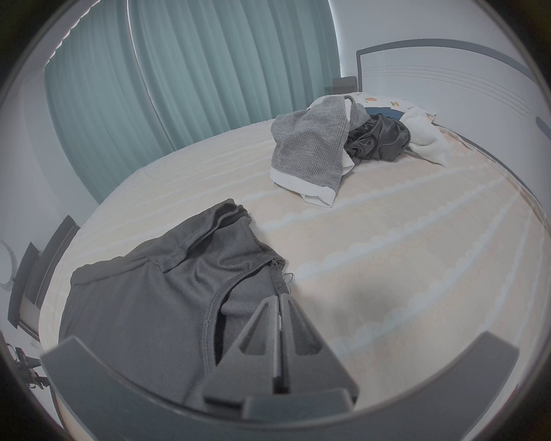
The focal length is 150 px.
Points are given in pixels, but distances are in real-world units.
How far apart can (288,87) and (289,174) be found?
1356 mm

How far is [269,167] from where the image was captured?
0.325m

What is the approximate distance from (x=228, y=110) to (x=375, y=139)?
1.312 meters

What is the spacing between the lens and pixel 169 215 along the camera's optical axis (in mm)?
273

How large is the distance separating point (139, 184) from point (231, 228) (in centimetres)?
78.7

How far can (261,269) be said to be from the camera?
13.7 cm

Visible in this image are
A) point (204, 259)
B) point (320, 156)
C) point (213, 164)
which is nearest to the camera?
point (204, 259)

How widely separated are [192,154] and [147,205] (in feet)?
1.400

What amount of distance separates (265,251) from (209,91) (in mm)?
1471

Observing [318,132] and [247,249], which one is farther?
[318,132]

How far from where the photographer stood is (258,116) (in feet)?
3.819

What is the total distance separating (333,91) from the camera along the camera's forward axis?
106.9cm

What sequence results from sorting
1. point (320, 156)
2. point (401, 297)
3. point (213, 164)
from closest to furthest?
point (401, 297)
point (320, 156)
point (213, 164)

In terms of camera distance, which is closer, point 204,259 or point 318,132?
point 204,259

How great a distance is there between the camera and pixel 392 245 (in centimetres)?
14.0

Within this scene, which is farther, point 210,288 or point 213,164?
point 213,164

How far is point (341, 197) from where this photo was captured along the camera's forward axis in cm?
21.1

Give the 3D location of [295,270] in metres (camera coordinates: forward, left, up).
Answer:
(0.147, -0.021, -0.051)

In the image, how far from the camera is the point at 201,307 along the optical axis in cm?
11.6

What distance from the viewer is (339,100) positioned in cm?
19.0

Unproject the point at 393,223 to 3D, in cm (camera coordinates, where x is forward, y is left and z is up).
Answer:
(15.9, -15.0, -0.4)

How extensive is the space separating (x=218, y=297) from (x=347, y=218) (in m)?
0.172

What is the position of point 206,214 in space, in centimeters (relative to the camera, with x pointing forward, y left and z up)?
(17.2, 8.5, 0.7)
